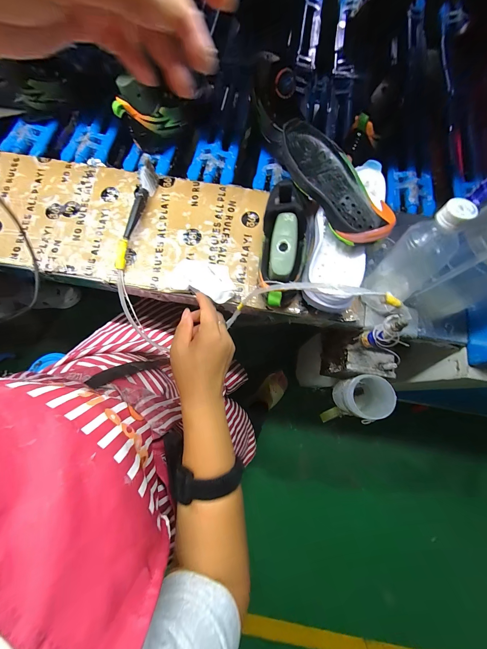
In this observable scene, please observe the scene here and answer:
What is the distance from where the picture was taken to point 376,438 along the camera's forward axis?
1.089m

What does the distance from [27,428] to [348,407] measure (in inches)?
17.83

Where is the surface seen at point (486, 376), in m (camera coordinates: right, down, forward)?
(0.387, 0.083, 0.400)

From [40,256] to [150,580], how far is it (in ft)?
1.634

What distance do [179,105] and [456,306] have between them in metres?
0.638

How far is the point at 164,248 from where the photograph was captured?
1.473 feet

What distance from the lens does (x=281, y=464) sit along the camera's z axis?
44.33 inches

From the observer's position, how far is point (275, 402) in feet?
3.523

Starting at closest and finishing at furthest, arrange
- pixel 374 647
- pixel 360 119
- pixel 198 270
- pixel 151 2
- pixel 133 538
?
pixel 151 2 → pixel 133 538 → pixel 198 270 → pixel 360 119 → pixel 374 647

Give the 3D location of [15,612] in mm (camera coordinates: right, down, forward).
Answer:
(-105, 133, 116)

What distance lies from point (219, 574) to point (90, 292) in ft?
4.207

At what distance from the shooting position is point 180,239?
1.498ft

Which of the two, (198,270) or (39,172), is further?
(39,172)

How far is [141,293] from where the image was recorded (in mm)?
449

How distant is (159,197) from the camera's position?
483mm

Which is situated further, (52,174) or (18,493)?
(52,174)

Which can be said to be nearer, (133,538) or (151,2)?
(151,2)

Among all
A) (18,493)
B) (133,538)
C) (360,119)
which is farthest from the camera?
(360,119)

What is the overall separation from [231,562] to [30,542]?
0.196 metres

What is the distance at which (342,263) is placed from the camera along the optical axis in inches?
16.39

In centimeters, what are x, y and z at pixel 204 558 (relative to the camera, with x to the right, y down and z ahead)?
(-3.7, 22.4, 24.1)

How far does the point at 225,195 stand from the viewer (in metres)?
0.480

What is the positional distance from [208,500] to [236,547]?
5.4cm
